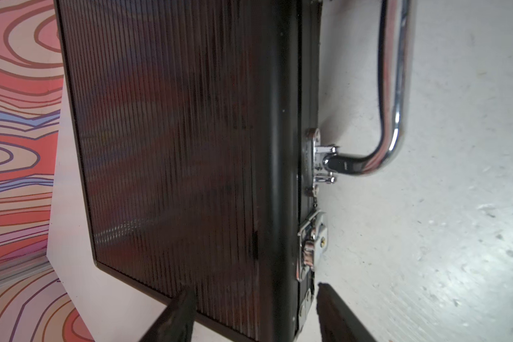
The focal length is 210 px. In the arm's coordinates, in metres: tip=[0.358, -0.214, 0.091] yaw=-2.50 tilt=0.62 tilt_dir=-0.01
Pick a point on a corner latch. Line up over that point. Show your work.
Corner latch: pixel (310, 247)
Where the gripper would land: (259, 289)
Offset right in the image ≈ 0.019 m
Offset up in the image ≈ 0.019 m
Image right, in the arm's axes = (cos(yaw), sin(yaw)) = (cos(-2.50), sin(-2.50)) = (-0.801, -0.598)
Image up, in the arm's axes = (-sin(yaw), cos(yaw)) = (0.598, -0.801)
Move = offset right * image right + offset up * image up = 0.019 * (-0.801, -0.598) + 0.019 * (0.598, -0.801) = (-0.004, -0.027) m
New position = tip + move = (0.358, -0.214) + (-0.004, -0.027) = (0.354, -0.241) m
Length of the move = sqrt((-0.004)^2 + (-0.027)^2) = 0.027 m
Lined up before the move (within 0.02 m)? 0.027 >= 0.02, so no
